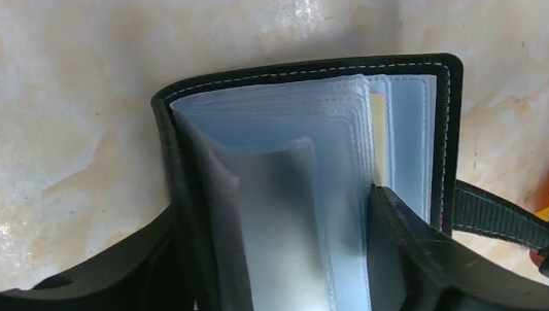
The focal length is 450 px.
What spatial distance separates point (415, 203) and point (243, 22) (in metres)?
0.080

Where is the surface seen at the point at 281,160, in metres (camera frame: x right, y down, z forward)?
(0.002, 0.001, 0.132)

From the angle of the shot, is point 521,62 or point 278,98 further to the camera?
point 521,62

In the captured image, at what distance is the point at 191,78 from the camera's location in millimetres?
138

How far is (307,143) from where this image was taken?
0.450 ft

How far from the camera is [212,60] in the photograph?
0.454 ft

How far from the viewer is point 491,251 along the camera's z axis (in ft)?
0.756

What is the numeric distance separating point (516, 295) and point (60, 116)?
12.2cm

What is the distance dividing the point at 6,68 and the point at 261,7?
0.073m

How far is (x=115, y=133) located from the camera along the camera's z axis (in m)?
0.138

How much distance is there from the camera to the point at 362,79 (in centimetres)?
13.8

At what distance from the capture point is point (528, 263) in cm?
24.5

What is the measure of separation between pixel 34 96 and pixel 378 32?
0.111 m

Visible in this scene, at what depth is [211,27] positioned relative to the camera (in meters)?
0.134

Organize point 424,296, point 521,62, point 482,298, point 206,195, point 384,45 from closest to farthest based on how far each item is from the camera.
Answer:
point 482,298, point 424,296, point 206,195, point 384,45, point 521,62

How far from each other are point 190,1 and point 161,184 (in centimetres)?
6.0

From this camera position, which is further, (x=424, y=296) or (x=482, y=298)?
(x=424, y=296)

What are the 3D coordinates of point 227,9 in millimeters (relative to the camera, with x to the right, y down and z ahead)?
(-14, -44, 133)

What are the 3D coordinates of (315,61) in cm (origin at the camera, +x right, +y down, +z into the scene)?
(1.4, -3.2, 14.9)

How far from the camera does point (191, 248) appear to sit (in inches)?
4.31

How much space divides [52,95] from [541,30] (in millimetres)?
185

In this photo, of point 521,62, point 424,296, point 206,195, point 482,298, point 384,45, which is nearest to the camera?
point 482,298

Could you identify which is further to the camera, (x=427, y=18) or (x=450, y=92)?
(x=427, y=18)
